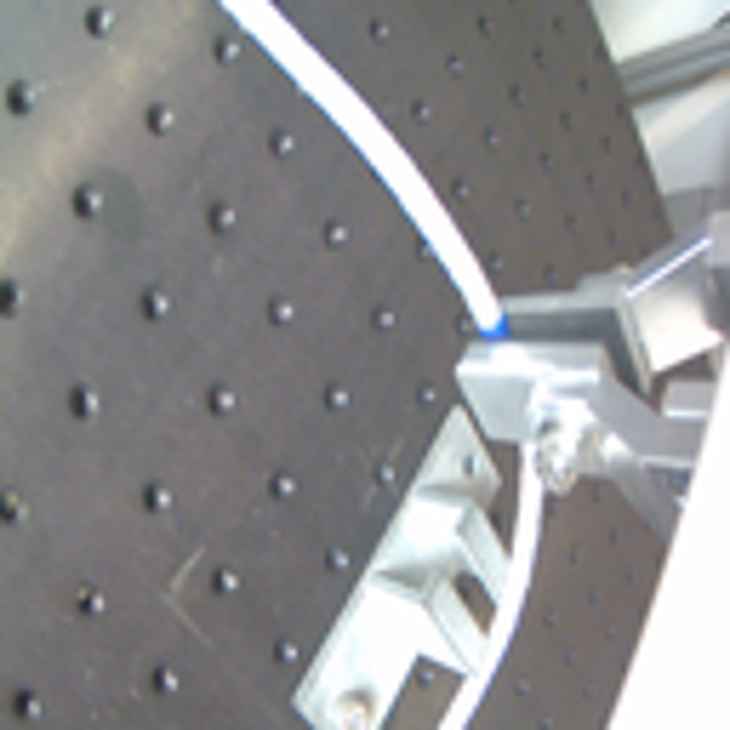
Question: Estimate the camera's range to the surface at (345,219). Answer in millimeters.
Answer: About 165 mm from the camera.

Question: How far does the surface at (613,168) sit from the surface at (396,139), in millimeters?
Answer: Around 131 mm.

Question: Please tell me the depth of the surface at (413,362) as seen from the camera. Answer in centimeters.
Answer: Estimated at 18.0 cm.

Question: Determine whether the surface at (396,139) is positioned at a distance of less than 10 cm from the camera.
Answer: No

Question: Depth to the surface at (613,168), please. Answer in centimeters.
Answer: Its depth is about 25.5 cm.

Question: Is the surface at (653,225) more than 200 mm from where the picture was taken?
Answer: Yes

